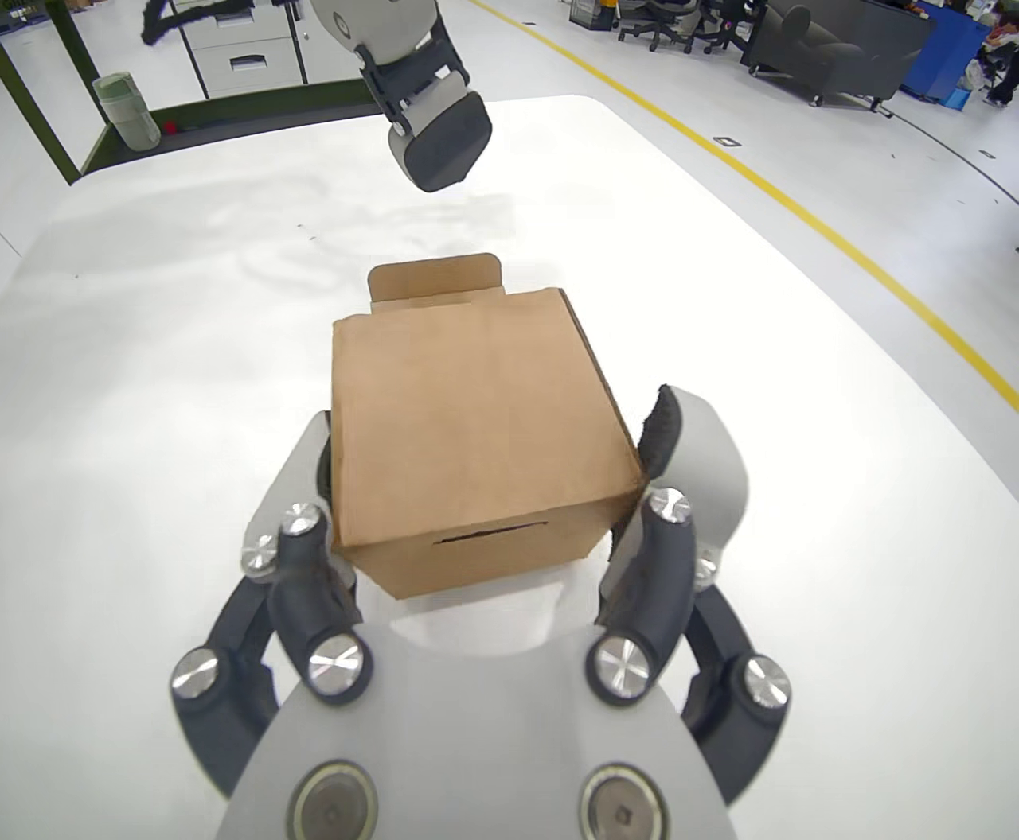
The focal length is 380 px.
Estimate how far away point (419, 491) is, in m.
0.095
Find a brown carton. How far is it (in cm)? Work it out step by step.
Location: (482, 447)
Edge pixels: (333, 444), (606, 386)
Apparent size = sqrt((606 - 333)^2 + (444 - 386)^2) = 279 px
Physical size ≈ 7.8 cm
Distance = focal length * physical size / apparent size = 380 * 7.8 / 279 = 10.6 cm
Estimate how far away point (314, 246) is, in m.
0.287
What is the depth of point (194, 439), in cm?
19.7
